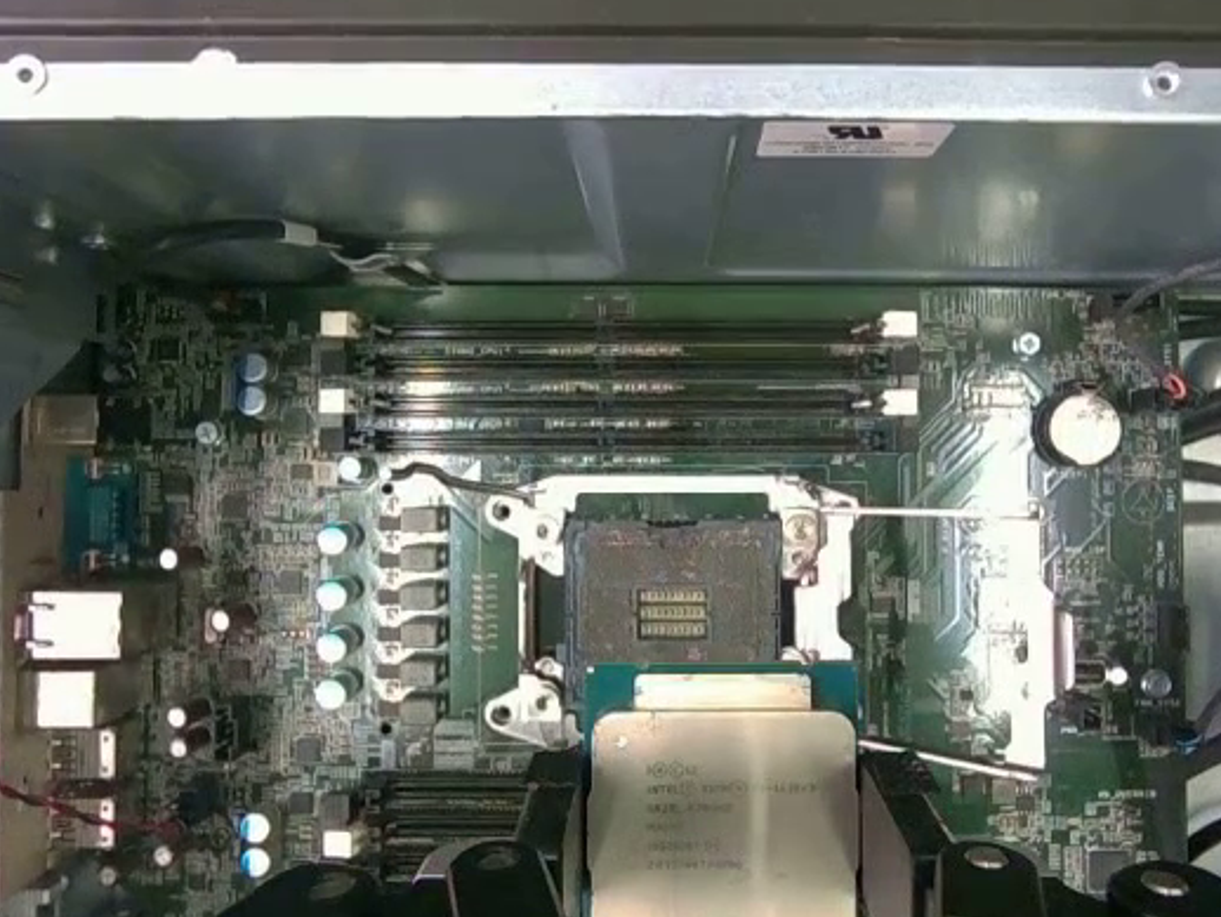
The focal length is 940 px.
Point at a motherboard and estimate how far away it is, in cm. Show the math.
Pixel: (373, 522)
Edge pixels: (31, 615), (1182, 615)
Span in pixels = 1182 - 31 = 1151 px
Actual span ≈ 30.1 cm
Depth = focal length × actual span / span in pixels = 940 × 30.1 / 1151 = 24.6 cm
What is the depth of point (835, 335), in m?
0.259
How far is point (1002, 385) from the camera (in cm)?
26.2
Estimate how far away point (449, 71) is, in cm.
11.2
